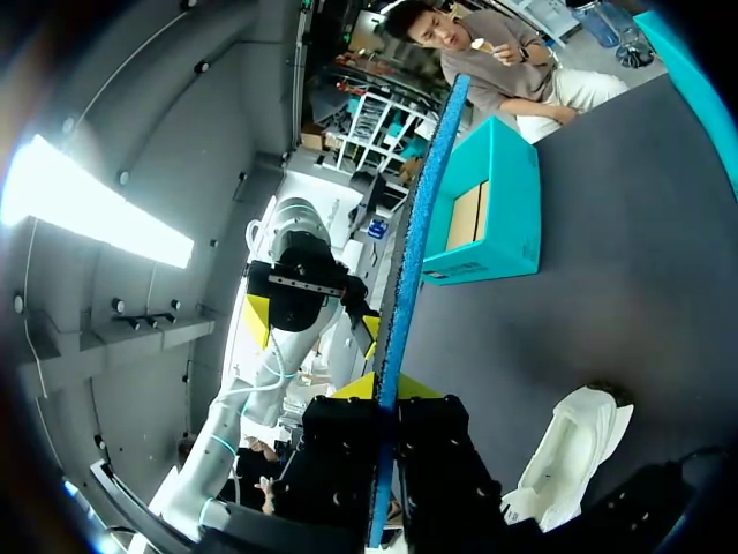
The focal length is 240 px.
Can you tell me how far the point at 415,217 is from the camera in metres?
0.079

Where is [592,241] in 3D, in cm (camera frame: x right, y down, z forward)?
(31.2, -6.5, 26.8)

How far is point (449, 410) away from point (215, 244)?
16.778 ft

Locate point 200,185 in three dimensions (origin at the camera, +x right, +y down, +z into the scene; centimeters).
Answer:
(-289.6, -153.1, 268.3)

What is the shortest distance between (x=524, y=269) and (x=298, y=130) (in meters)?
5.116

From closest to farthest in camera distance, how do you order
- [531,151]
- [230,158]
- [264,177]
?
[531,151]
[230,158]
[264,177]

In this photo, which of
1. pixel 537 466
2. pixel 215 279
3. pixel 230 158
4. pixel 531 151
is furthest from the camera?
pixel 215 279

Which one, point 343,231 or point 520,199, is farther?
point 343,231

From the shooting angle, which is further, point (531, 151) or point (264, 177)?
point (264, 177)

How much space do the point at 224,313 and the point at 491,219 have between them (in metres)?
5.059

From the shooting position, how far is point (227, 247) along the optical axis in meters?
4.061

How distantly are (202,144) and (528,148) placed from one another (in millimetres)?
3871

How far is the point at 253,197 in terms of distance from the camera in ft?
13.837

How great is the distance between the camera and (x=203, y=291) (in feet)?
12.511

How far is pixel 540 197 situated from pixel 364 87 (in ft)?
10.581

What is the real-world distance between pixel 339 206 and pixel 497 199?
176.23 inches

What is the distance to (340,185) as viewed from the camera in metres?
4.740

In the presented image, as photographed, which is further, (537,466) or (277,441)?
(277,441)

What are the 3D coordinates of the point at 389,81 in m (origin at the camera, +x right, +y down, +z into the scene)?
(0.025, -2.714, 2.405)

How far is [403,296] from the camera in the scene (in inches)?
3.16

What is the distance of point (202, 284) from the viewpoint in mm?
3719

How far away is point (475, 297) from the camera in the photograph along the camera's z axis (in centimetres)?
53.1

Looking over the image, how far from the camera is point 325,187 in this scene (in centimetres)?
468.2
